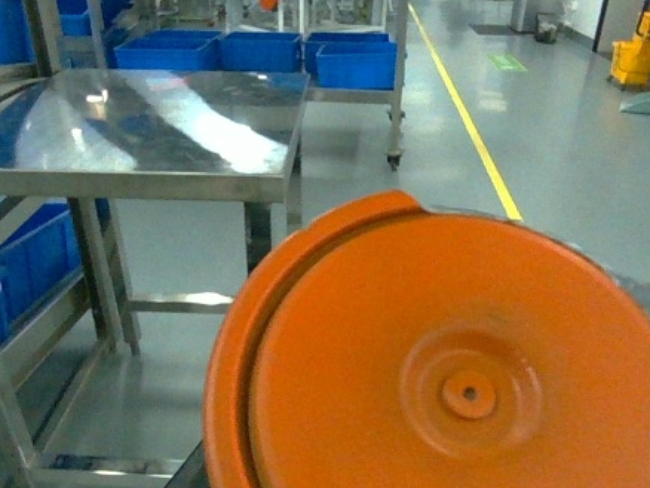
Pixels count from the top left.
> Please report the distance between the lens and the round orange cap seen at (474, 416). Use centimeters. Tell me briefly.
Around 6.9 cm.
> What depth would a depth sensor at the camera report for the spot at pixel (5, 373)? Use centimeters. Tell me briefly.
Roughly 98.6 cm.
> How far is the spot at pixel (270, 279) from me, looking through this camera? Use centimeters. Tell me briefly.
It's 6.9 cm away.
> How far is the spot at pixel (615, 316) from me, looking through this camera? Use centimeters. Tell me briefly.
I'd estimate 6.8 cm.
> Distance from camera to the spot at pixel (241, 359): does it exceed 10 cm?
no
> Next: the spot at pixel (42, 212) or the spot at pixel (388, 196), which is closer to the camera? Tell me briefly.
The spot at pixel (388, 196) is in front.
